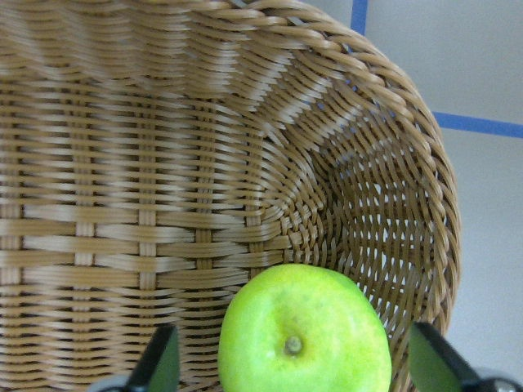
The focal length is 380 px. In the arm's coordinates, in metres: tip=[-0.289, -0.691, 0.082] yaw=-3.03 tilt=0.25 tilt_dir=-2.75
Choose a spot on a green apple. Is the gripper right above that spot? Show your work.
Green apple: pixel (304, 338)
Where the gripper would land: (278, 317)
Error right in the image ~ 0.011 m
Error up in the image ~ -0.009 m
Image right, in the arm's axes = (cos(yaw), sin(yaw)) = (cos(-3.03), sin(-3.03)) = (-0.994, -0.111)
Image up, in the arm's axes = (-sin(yaw), cos(yaw)) = (0.111, -0.994)
Move = error right * image right + error up * image up = 0.011 * (-0.994, -0.111) + (-0.009) * (0.111, -0.994) = (-0.012, 0.008) m
New position = tip + move = (-0.289, -0.691) + (-0.012, 0.008) = (-0.301, -0.683) m
Distance to move = sqrt((-0.012)**2 + 0.008**2) = 0.014 m
Lined up (within 0.02 m)? 0.014 < 0.02, so yes
